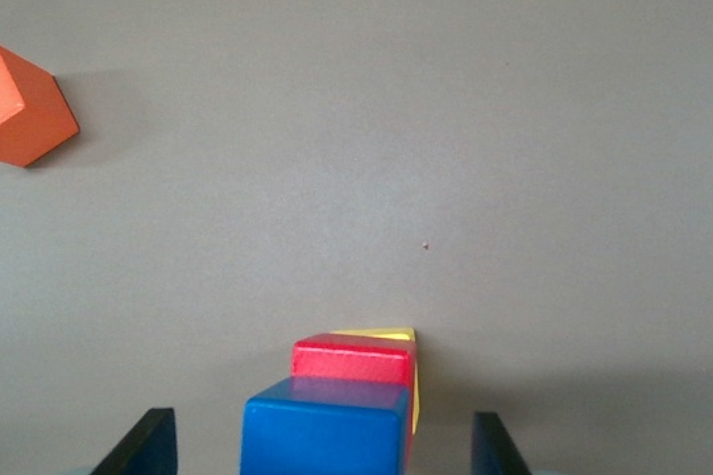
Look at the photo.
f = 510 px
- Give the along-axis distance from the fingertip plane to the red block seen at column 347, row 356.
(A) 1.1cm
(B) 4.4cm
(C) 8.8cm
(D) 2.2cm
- B
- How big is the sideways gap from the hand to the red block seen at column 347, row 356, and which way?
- 0.5cm right
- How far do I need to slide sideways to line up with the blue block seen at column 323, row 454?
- 0.1cm left
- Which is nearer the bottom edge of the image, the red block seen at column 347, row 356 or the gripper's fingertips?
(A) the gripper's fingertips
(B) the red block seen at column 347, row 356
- A
